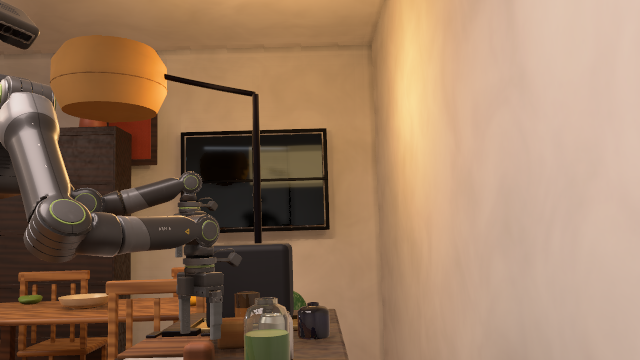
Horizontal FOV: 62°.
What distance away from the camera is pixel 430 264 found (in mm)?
2454

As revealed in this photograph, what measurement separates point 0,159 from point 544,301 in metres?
1.251

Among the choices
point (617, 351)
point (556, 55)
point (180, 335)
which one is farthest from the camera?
point (180, 335)

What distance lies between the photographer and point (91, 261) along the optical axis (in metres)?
3.877

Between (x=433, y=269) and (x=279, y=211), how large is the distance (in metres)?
2.060

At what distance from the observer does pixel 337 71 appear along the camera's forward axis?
14.904ft

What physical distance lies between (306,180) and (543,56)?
317.4 centimetres

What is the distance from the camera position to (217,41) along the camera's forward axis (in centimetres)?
439.1

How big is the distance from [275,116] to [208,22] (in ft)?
3.057

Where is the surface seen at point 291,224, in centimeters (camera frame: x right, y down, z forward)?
(-22.6, 35.3, 426.3)

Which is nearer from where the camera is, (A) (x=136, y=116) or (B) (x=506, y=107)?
(B) (x=506, y=107)

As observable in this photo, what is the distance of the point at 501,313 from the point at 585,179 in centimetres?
62.2

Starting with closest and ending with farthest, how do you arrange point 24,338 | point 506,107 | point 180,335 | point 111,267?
1. point 180,335
2. point 506,107
3. point 24,338
4. point 111,267

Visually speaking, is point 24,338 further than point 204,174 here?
No

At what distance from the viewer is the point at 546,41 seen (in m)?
1.178

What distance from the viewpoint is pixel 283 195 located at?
14.066 ft

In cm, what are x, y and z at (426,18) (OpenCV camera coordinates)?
(47.3, -71.8, 238.6)

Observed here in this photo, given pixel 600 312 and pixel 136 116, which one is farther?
pixel 136 116

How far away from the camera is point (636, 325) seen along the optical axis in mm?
875

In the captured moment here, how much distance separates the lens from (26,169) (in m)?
0.968

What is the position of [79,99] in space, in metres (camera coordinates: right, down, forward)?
(-1.097, -0.367, 2.448)

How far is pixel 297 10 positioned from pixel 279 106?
91.2 centimetres

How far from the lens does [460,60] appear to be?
186.2cm
